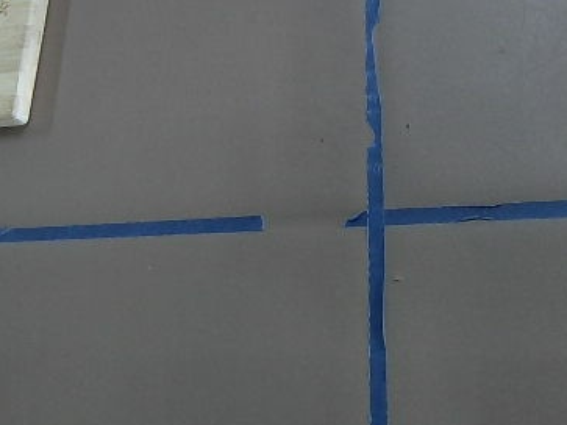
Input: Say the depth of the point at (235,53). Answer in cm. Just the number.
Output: 49.5
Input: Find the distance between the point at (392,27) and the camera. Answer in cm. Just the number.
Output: 46.6
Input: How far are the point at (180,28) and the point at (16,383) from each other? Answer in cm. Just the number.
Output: 26.4
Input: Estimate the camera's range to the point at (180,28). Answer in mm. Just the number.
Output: 513
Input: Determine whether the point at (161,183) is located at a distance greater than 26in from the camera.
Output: nope
